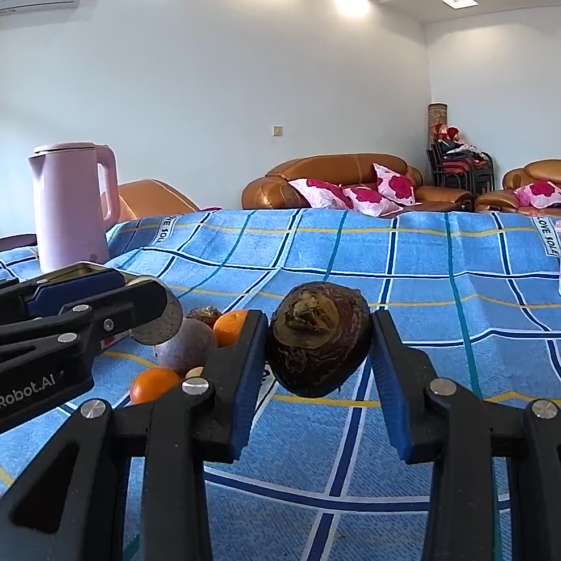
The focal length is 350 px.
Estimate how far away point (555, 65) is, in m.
3.033
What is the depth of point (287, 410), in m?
0.204
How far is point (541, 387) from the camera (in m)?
0.185
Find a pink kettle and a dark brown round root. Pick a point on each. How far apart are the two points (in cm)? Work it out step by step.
Pink kettle: at (70, 218), depth ≈ 46.0 cm
Dark brown round root: at (318, 339), depth ≈ 10.2 cm
Offset in the image plane ≈ 39.8 cm
Depth offset = 46.0 - 10.2 = 35.8 cm
Distance = √(offset in the image plane² + depth offset²) = √(39.8² + 35.8²) = 53.5 cm
